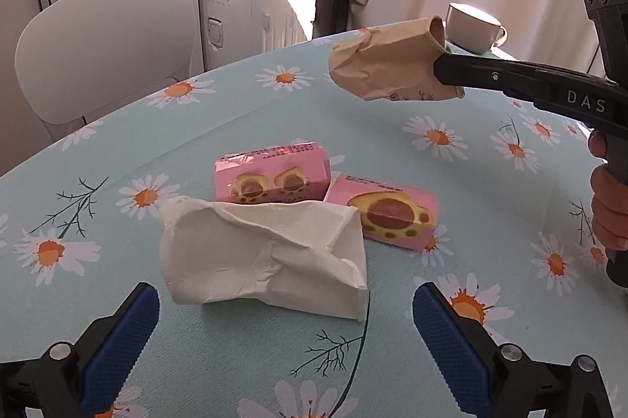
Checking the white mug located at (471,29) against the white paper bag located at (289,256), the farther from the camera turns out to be the white mug.
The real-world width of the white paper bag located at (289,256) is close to 4 cm.
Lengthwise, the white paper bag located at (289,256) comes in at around 9 cm.
